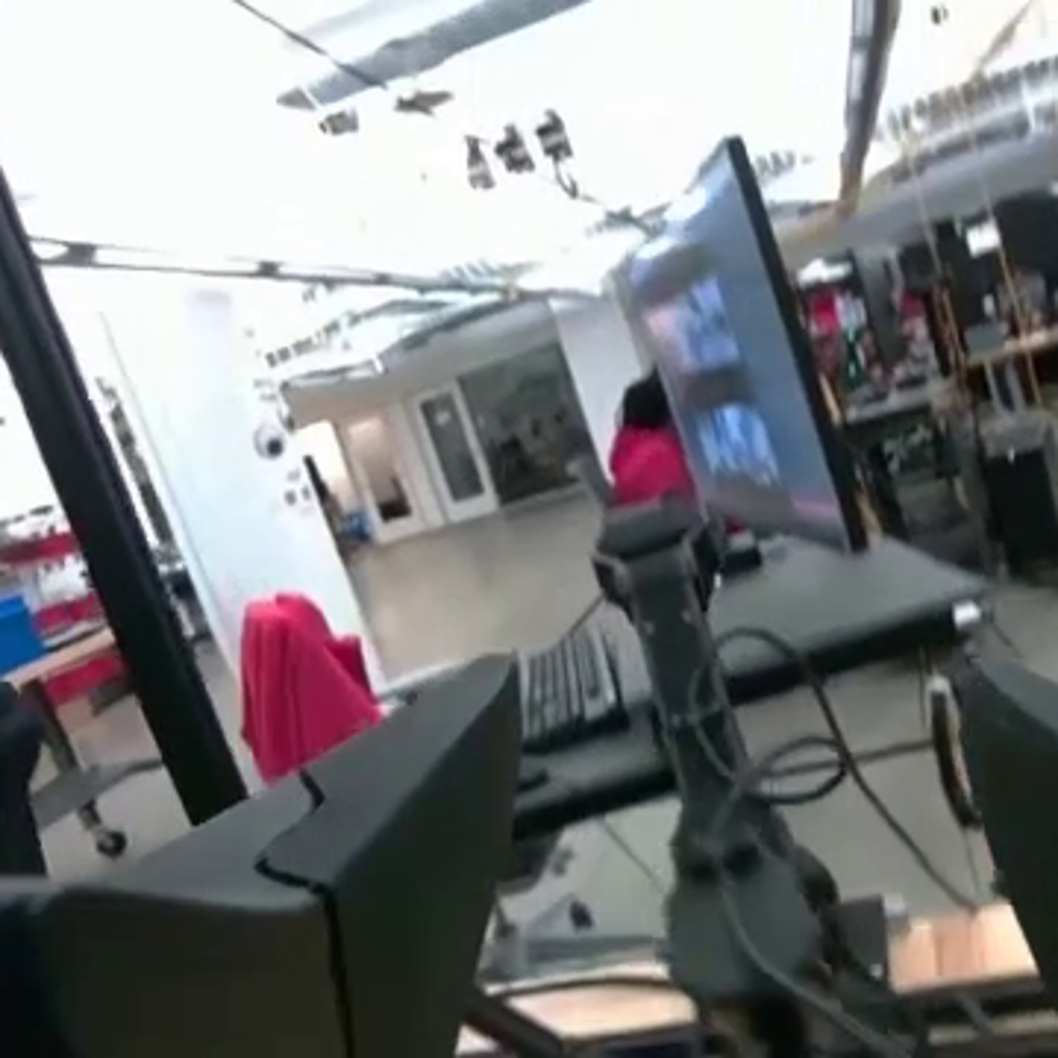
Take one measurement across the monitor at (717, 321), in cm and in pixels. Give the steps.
Real span ~ 41.9 cm
Opposite edges: (677, 200), (787, 532)
Span in pixels = sqrt((787 - 677)**2 + (532 - 200)**2) = 350 px
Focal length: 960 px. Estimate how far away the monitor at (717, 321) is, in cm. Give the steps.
Depth = focal length * real span / span in pixels = 960 * 41.9 / 350 = 114.9 cm
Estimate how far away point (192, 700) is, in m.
0.670
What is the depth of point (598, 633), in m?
1.647
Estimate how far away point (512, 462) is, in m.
5.254
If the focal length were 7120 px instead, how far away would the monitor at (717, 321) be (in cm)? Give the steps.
Depth = focal length * real span / span in pixels = 7120 * 41.9 / 350 = 852.4 cm
